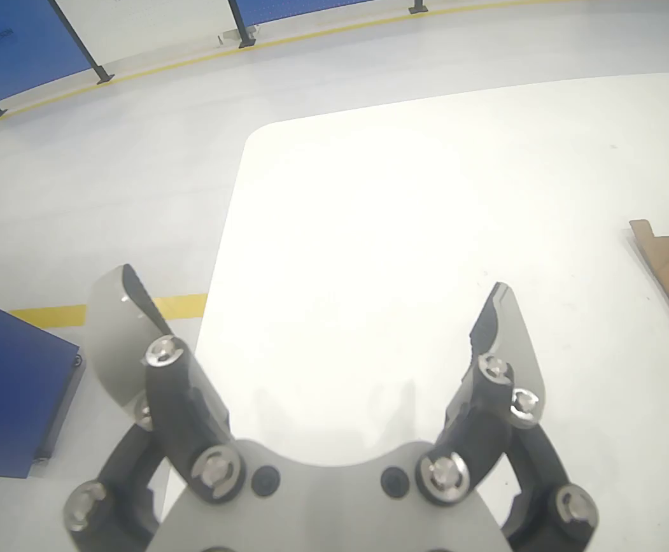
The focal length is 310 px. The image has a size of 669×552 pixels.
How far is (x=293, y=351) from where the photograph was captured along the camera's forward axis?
29.7 centimetres

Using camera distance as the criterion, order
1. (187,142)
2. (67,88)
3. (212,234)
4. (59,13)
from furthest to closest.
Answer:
(67,88), (59,13), (187,142), (212,234)

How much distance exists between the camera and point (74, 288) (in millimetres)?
1336

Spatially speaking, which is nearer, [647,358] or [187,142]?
[647,358]

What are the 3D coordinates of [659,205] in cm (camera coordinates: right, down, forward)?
(36.6, -7.9, 31.8)

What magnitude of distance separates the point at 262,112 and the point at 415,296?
1.985 meters

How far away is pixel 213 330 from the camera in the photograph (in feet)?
1.061

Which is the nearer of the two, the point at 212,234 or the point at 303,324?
the point at 303,324

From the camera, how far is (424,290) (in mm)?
309

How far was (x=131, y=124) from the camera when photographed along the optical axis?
2116mm

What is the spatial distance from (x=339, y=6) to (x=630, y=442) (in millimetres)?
3267

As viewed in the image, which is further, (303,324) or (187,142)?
(187,142)

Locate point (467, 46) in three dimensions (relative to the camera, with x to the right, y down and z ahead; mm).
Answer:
(908, -1567, 1984)

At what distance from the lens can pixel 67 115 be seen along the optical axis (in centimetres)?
245.5

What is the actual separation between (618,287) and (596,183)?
0.487 ft

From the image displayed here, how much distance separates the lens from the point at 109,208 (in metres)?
1.613

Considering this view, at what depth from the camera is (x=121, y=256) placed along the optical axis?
1396mm

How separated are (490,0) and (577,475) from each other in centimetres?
346.3

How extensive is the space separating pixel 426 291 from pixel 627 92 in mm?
500

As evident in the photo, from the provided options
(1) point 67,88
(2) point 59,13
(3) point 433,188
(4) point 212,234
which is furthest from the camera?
(1) point 67,88

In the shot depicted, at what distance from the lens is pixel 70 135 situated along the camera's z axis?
2.218 metres

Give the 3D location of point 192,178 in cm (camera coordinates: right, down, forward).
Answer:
(-77.6, -53.2, 164.0)

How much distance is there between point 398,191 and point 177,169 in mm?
1714
